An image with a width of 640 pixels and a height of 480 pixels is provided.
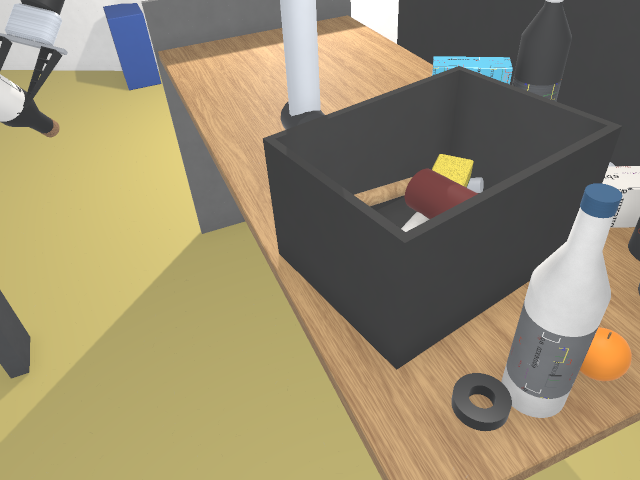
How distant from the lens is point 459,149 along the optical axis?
0.966 m

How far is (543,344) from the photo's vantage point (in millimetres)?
543

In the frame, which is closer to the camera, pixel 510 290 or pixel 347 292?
pixel 347 292

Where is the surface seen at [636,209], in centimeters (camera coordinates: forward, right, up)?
(85.4, 52.7, 5.1)

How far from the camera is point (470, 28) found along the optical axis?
162.3cm

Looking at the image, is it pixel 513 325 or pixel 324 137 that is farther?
pixel 324 137

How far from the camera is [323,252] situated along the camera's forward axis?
723 millimetres

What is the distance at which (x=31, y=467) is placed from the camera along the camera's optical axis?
1.424m

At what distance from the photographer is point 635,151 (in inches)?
47.60

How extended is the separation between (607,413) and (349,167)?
1.645 feet

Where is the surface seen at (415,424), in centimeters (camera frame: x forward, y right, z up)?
(62.0, 11.5, -22.3)

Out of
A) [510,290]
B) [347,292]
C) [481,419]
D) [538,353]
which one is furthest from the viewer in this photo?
[510,290]

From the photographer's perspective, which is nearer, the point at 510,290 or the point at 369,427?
the point at 369,427

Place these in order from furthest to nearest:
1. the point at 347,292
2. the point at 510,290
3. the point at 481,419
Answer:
the point at 510,290, the point at 347,292, the point at 481,419

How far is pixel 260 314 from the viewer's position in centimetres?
181.7

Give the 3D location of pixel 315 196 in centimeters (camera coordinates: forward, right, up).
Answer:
(67.2, -0.6, 5.7)

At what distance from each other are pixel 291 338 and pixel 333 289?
1020 mm

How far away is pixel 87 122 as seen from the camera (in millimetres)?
3097

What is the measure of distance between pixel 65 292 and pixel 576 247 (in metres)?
1.922

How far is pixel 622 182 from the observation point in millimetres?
845

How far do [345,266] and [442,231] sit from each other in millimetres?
156

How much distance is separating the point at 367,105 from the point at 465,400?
1.498 feet

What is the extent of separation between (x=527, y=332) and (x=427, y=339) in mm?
159
